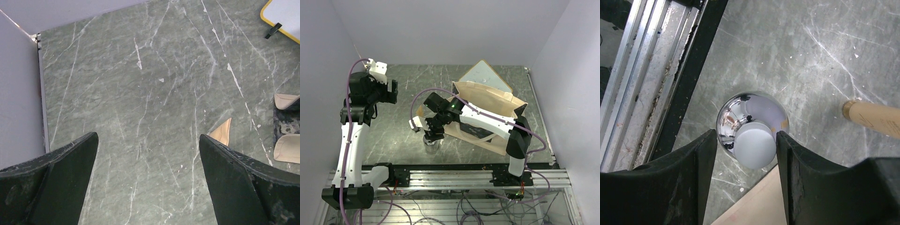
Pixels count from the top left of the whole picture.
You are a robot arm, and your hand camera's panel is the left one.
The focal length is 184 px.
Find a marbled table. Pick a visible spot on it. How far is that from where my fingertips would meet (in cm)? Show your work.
Where the fingertips would meet: pixel (151, 137), depth ≈ 14.9 cm
Marbled table: pixel (140, 84), depth ≈ 48.7 cm
Ahead = object depth − fingertip depth = 48.7 − 14.9 = 33.8 cm
Right of the fingertips ≈ -2.4 cm
Down from the fingertips ≈ -9.6 cm
Distance = √(ahead² + right² + down²) = √(33.8² + (-2.4)² + (-9.6)²) = 35.2 cm
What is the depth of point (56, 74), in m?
0.52
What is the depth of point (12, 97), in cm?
43.6
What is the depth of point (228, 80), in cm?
46.6
